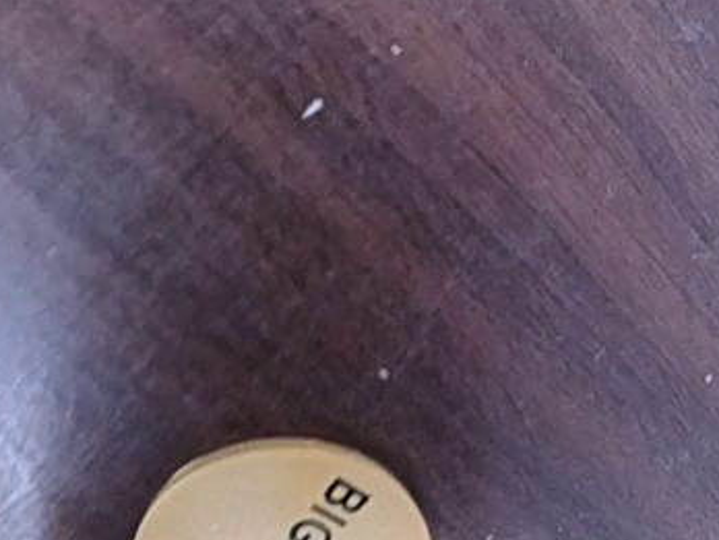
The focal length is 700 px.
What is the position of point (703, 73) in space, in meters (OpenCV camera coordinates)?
(0.052, -0.029, 0.094)

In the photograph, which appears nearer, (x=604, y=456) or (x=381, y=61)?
(x=381, y=61)

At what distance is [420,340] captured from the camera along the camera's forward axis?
9.7 cm

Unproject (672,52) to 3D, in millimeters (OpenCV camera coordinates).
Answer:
(46, -31, 92)

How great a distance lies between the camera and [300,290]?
9.3cm

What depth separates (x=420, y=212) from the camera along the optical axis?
9.3cm

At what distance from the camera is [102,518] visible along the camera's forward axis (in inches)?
3.86

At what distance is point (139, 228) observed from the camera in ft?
0.288

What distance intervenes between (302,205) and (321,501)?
4.3 cm

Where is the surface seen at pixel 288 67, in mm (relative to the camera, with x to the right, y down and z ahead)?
(-8, -25, 85)

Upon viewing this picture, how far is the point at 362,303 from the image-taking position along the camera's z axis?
0.095 m

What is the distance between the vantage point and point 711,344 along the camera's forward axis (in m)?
0.106

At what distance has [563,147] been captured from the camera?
0.093 m

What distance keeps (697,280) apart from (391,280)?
50 millimetres

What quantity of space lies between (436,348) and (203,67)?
0.162 ft

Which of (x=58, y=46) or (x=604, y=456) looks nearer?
(x=58, y=46)

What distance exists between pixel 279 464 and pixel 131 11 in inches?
2.53

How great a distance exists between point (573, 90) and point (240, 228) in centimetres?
4.9

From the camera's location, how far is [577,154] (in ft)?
0.308
